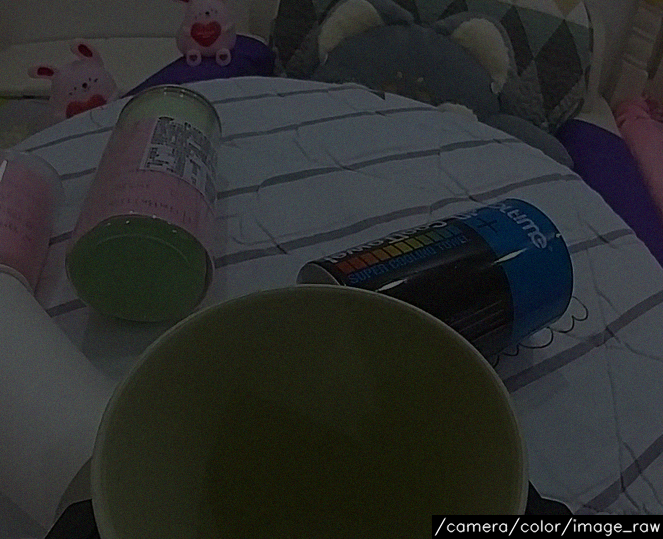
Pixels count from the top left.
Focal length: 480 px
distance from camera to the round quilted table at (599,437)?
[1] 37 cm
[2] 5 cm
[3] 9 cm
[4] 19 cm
4
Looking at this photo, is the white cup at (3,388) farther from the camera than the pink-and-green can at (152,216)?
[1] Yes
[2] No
2
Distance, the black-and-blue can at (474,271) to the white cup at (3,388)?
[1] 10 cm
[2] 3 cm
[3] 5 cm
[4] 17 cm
4
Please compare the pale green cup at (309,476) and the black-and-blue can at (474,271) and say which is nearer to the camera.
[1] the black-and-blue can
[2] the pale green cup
2
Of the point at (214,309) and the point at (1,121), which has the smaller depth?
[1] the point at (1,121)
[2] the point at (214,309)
2
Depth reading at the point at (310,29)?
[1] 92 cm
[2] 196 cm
1
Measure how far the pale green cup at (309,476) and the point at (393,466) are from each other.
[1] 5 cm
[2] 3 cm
2
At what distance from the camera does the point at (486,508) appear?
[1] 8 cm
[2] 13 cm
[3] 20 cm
1
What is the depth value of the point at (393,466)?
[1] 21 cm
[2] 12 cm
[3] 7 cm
2
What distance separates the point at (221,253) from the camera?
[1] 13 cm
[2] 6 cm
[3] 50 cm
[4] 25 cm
4
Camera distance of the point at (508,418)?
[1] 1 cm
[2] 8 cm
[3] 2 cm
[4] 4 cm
2
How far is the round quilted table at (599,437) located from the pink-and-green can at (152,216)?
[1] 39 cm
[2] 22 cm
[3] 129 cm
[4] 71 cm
2
